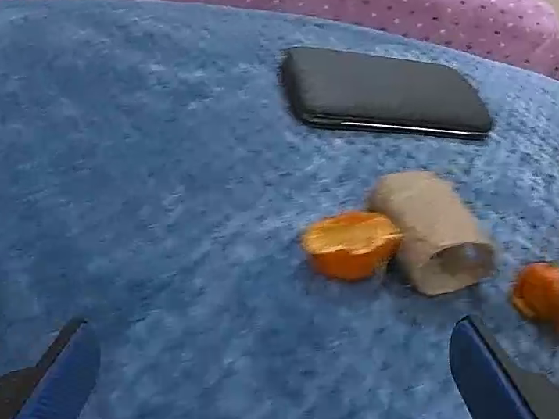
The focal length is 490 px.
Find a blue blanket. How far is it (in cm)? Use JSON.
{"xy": [38, 206], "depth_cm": 20.5}
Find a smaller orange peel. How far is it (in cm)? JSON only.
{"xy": [550, 296], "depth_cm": 19.8}
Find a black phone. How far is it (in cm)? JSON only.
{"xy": [386, 101], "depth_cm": 31.6}
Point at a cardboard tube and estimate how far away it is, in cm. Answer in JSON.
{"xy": [437, 234], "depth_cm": 19.9}
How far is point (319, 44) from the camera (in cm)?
36.8
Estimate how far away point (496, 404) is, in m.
0.082
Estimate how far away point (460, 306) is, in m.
0.206
